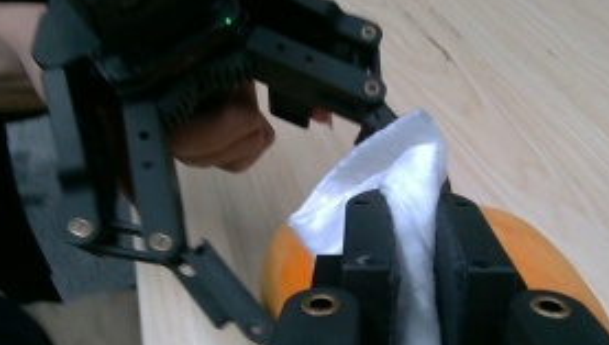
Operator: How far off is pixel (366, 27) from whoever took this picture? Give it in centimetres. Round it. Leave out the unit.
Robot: 17
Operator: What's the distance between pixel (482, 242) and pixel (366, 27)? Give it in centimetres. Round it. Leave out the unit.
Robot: 11
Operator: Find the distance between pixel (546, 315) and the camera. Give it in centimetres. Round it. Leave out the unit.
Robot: 6
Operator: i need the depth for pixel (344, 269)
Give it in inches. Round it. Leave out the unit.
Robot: 3
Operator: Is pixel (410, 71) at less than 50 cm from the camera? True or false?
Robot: true
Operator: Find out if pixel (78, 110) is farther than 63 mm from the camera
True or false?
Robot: true
